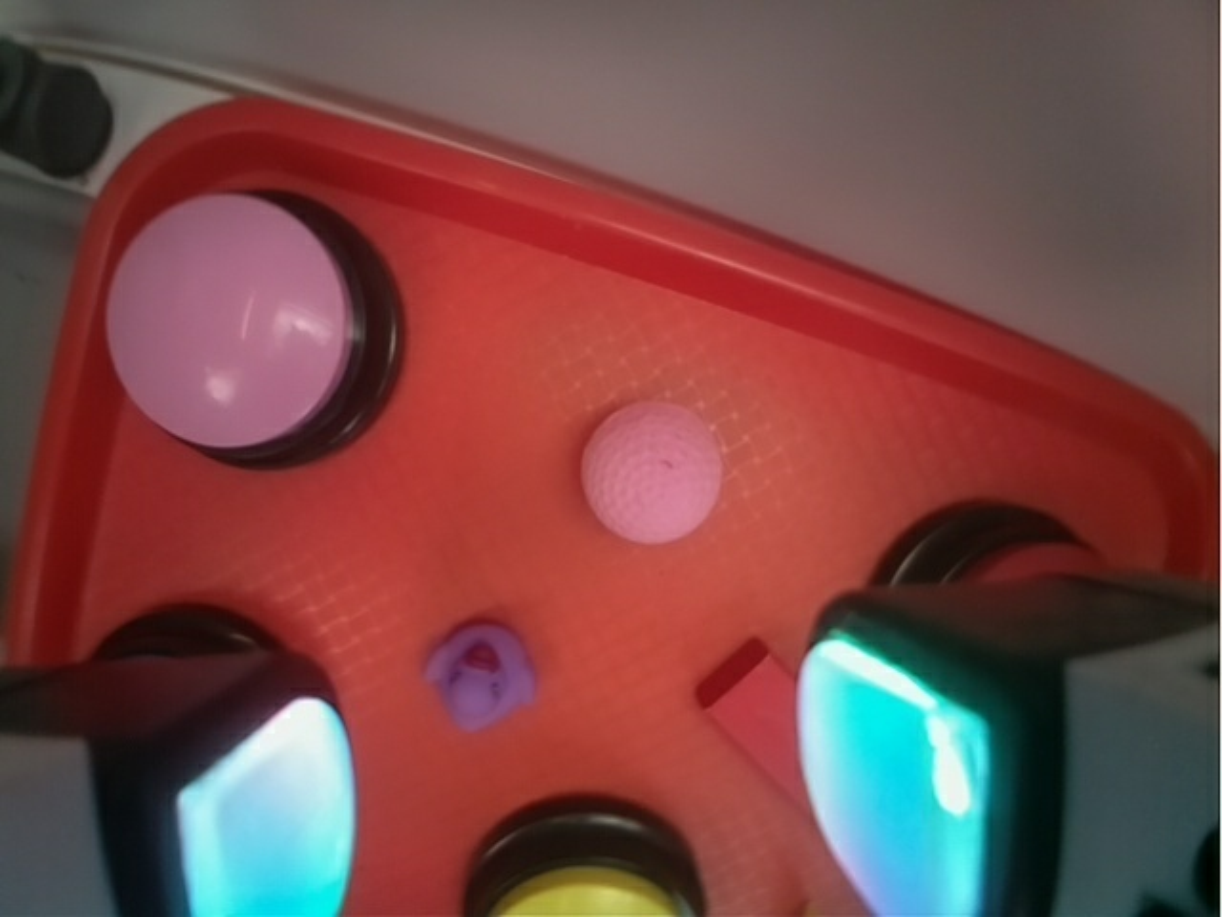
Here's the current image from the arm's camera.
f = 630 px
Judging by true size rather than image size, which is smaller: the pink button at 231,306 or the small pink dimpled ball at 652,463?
The small pink dimpled ball
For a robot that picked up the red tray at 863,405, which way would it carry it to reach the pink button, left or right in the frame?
Left
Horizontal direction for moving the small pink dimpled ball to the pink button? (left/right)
Left
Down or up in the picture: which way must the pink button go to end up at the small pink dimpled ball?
Down
